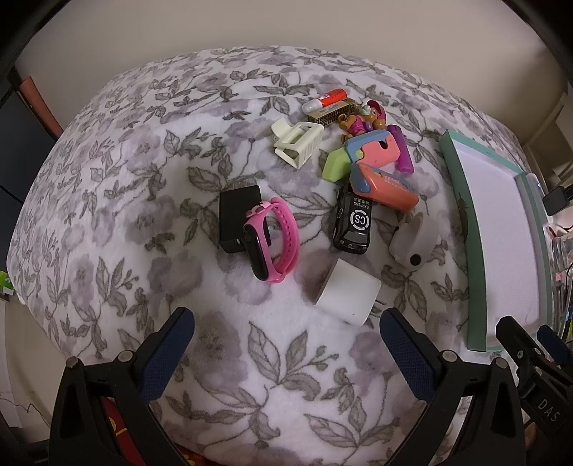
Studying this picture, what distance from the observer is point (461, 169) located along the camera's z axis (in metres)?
0.20

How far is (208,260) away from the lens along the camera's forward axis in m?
0.20

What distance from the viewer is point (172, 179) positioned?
8.88 inches

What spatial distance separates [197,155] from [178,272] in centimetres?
14.2

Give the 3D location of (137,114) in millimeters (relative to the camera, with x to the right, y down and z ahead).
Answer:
(-273, -242, 282)

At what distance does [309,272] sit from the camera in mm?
191

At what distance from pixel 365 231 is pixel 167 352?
0.535ft

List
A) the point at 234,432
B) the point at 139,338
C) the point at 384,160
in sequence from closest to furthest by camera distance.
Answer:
the point at 234,432 < the point at 139,338 < the point at 384,160

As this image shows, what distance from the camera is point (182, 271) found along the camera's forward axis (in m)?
0.19

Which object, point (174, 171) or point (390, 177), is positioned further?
point (174, 171)

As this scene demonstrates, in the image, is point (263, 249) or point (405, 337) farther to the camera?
point (263, 249)

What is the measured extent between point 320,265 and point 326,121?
180 millimetres

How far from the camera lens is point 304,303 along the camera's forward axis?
0.599 feet

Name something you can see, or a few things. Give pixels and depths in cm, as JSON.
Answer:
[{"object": "pink smartwatch", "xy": [274, 240], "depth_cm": 20.1}, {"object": "white charger", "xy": [349, 296], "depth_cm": 15.8}]

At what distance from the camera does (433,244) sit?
5.99 inches

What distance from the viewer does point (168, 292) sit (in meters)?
0.18

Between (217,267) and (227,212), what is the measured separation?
0.05m

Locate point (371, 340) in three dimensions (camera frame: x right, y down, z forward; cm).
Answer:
(7.6, 8.2, 17.1)
